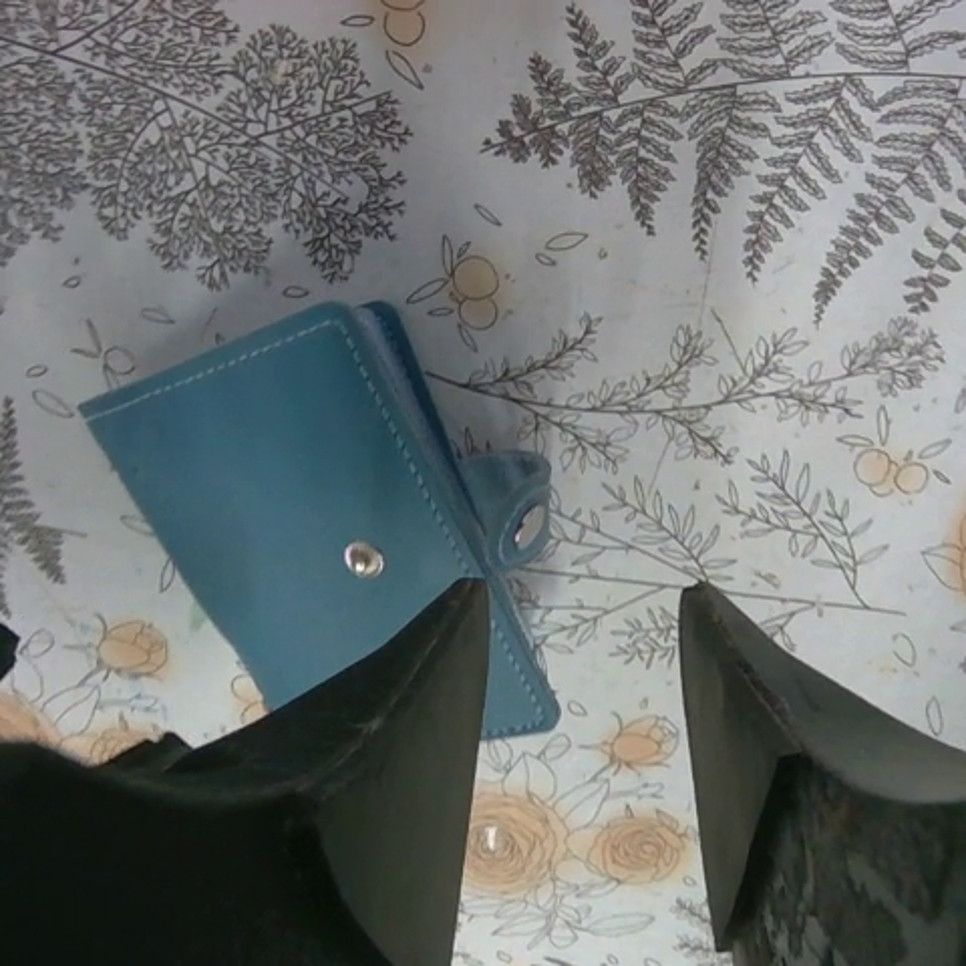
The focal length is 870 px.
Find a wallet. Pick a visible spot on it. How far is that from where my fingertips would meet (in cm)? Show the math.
Where the fingertips would meet: at (583, 600), depth ~ 14.9 cm
Wallet: at (314, 504), depth ~ 18.2 cm
Ahead = object depth - fingertip depth = 18.2 - 14.9 = 3.3 cm
Right of the fingertips ~ -5.6 cm
Down from the fingertips ~ -1.6 cm
Straight-line distance = sqrt(ahead**2 + right**2 + down**2) = sqrt(3.3**2 + (-5.6)**2 + (-1.6)**2) = 6.7 cm
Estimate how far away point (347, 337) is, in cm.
16.1
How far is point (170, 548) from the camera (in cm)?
20.1
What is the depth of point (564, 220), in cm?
19.1
